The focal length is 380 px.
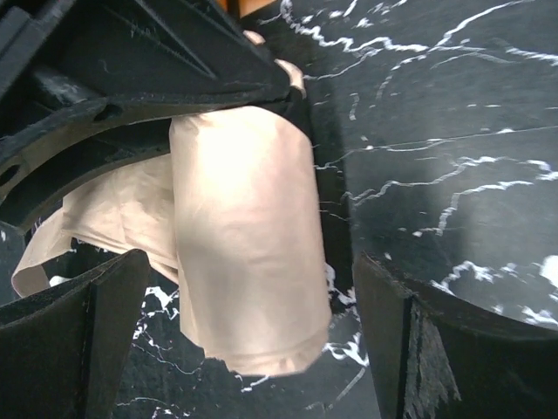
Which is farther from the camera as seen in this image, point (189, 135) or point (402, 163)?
point (402, 163)

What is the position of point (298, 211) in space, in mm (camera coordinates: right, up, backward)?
(8, -1, -155)

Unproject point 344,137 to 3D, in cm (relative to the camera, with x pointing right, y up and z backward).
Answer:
(3.3, 3.6, -19.2)

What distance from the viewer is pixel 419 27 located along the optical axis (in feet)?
0.59

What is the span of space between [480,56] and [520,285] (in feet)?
0.34

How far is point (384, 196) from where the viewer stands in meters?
0.19

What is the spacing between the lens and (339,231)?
19.4cm

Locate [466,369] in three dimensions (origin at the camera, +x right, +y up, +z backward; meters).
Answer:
(0.033, -0.028, -0.066)

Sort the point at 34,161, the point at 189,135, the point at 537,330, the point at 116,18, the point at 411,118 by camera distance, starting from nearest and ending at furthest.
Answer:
the point at 537,330
the point at 34,161
the point at 116,18
the point at 189,135
the point at 411,118

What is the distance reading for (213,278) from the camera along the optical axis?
0.493 feet

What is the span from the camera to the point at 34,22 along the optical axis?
3.99 inches

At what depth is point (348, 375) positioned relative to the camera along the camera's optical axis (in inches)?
7.69

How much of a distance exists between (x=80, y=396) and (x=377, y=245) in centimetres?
14.1

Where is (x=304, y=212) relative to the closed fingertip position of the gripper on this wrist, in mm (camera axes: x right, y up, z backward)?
(23, 18, -9)

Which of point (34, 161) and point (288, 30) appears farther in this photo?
point (288, 30)

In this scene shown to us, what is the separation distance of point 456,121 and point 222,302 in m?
0.13

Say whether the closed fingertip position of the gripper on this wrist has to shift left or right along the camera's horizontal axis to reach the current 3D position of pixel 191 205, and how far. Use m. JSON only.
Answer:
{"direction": "left", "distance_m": 0.023}

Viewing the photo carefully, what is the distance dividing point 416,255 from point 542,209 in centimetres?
5.6

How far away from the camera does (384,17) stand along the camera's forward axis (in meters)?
0.18

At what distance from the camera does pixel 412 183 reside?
182 mm

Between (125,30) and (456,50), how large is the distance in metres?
0.14

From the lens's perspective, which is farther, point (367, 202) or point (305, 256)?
point (367, 202)

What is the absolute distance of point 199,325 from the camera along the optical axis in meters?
0.16

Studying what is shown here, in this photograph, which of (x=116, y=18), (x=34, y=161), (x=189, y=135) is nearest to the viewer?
(x=34, y=161)

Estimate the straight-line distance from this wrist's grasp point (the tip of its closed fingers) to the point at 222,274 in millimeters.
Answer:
12

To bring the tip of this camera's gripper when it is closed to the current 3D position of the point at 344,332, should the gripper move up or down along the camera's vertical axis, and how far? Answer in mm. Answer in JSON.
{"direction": "down", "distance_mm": 44}
